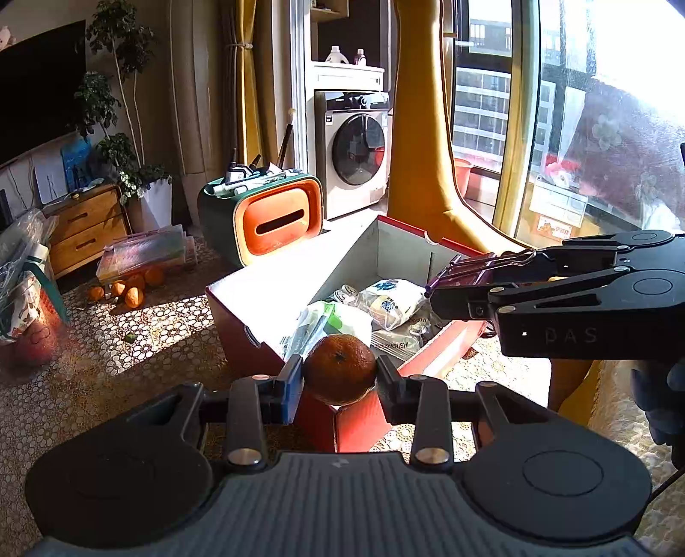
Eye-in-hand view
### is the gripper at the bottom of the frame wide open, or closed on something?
It's closed on a round orange fruit.

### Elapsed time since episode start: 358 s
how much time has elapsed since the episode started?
358 s have elapsed since the episode started.

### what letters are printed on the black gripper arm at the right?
DAS

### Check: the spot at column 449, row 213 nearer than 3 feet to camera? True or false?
true

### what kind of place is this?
It's a sunlit room in a home, with a TV and a washing machine in view.

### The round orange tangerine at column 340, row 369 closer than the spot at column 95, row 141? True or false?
true

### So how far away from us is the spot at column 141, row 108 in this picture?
roughly 4.3 feet

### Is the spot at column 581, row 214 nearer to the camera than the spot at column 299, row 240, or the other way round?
the spot at column 299, row 240

